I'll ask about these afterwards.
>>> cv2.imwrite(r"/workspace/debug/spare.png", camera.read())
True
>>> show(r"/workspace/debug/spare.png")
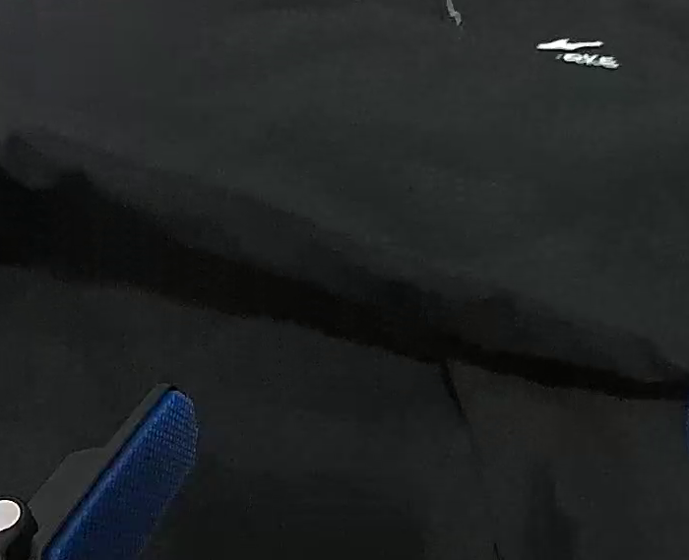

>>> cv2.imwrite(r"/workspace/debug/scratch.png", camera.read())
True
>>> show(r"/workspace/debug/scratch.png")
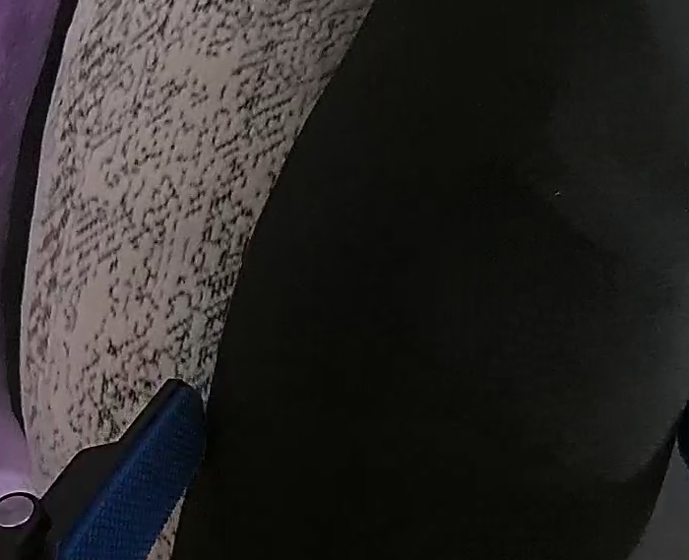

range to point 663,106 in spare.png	280 millimeters
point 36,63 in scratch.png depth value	254 millimeters
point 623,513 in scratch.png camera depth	94 millimeters
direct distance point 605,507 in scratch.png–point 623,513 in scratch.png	4 millimeters
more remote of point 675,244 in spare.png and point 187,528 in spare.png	Point 675,244 in spare.png
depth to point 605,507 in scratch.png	94 millimeters
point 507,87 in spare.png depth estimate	272 millimeters
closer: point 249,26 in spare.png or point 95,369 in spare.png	Point 95,369 in spare.png
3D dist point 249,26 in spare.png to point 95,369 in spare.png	172 millimeters
